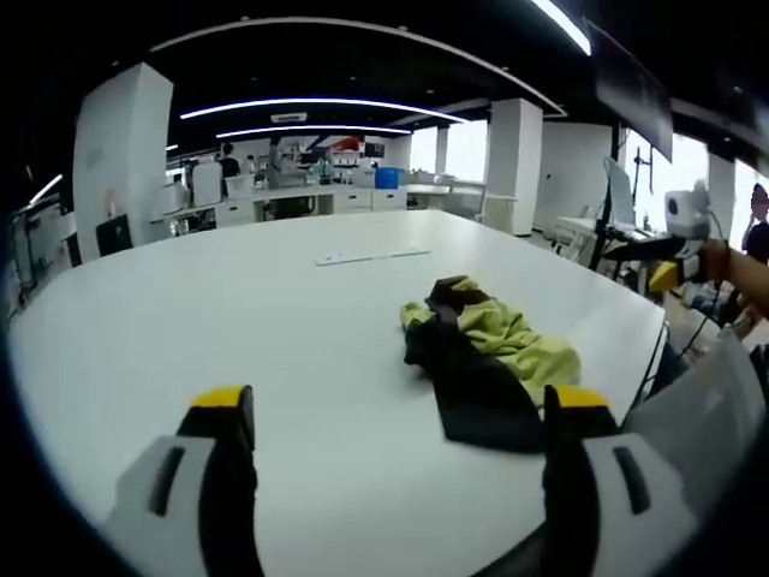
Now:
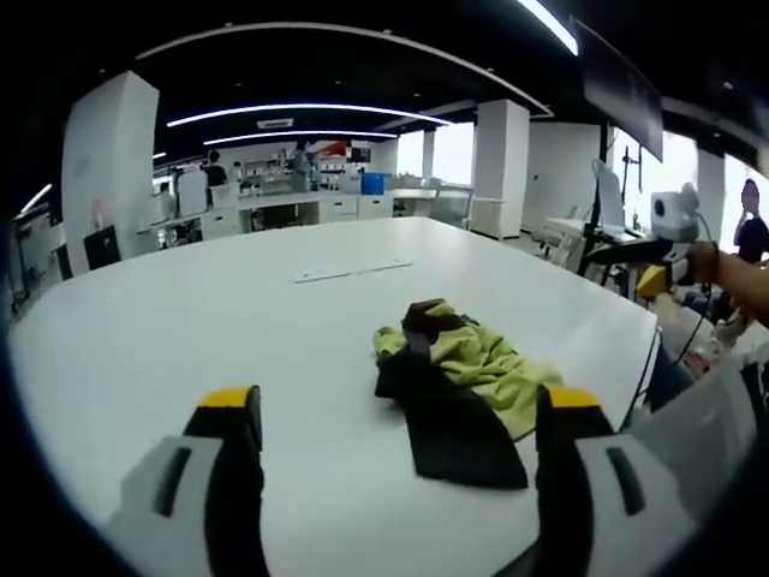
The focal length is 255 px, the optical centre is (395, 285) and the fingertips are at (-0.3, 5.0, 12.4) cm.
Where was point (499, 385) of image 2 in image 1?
[520, 356]
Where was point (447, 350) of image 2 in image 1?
[473, 320]
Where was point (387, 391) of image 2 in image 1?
[417, 357]
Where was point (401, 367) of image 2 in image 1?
[430, 335]
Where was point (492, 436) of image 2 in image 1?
[516, 403]
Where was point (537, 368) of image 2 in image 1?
[555, 343]
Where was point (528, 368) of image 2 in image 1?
[546, 342]
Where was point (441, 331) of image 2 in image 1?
[466, 304]
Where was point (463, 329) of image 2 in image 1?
[486, 303]
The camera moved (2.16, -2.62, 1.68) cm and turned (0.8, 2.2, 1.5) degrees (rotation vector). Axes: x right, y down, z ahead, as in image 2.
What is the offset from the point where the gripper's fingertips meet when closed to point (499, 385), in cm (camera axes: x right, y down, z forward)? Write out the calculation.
In image 1: (520, 356)
Lens distortion: too large to triangulate
Estimated depth: about 24.6 cm
Right of the camera: about 11.3 cm
Down from the camera: about 10.9 cm
From the fingertips = (right, down, depth) - fingertips = (11.3, 10.9, 24.6) - (-0.3, 5.0, 12.4) = (11.6, 5.9, 12.2) cm
If I closed now, would that point be between the fingertips? no
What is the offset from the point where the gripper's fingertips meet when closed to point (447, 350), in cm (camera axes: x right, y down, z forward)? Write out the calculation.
In image 1: (473, 320)
Lens distortion: small
Without the rotation = (473, 320) rotated by (-0.8, -2.2, -1.5) degrees = (463, 321)
Parallax in y = 321 - 350 = -29 px
Pixels from centre = 321 - 285 = 36 px
Depth = (focal length * move down - pixels from centre * move ahead) / parallax = (255 * (-2.62) - 36 * 1.68) / (-29) = (-668.1 - 60.48) / (-29) = -728.58 / (-29) = 25.1 cm
Right of the camera: about 5.3 cm
Down from the camera: about 6.7 cm
From the fingertips = (right, down, depth) - fingertips = (5.3, 6.7, 25.1) - (-0.3, 5.0, 12.4) = (5.6, 1.7, 12.7) cm
If I closed now, would that point be between the fingertips? no
